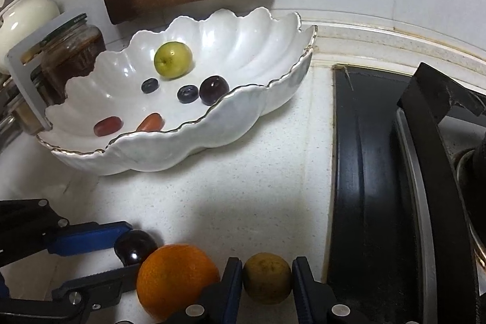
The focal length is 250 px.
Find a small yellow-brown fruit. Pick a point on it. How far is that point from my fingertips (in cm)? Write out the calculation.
Where the fingertips would meet: at (268, 265), depth ~ 12.9 cm
Small yellow-brown fruit: at (267, 278), depth ~ 10.9 cm
Ahead = object depth - fingertip depth = 10.9 - 12.9 = -2.0 cm
Right of the fingertips ~ 0.0 cm
Down from the fingertips ~ 0.0 cm
Distance = sqrt(ahead**2 + right**2 + down**2) = sqrt((-2.0)**2 + 0.0**2 + 0.0**2) = 2.0 cm
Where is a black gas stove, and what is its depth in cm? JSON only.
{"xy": [461, 223], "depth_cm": 8.5}
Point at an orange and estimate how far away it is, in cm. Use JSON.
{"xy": [176, 280], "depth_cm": 10.1}
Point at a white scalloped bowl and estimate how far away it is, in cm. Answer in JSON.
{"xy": [192, 147], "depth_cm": 14.4}
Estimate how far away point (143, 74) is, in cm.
26.7
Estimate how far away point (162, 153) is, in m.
0.13
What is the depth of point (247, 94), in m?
0.12
